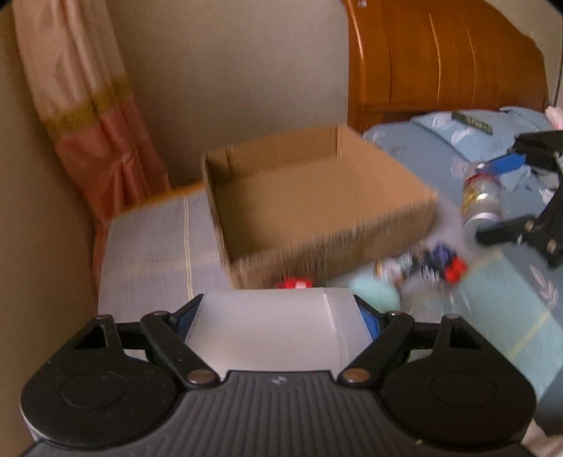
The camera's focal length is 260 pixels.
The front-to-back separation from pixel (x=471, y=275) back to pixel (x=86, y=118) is 0.137 m.
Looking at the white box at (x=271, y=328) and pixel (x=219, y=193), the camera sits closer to the white box at (x=271, y=328).
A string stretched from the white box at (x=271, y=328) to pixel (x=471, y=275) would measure 0.303 m.
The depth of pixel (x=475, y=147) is 0.623 m.
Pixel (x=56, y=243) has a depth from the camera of 0.423 m.
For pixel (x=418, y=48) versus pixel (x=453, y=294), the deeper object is pixel (x=418, y=48).
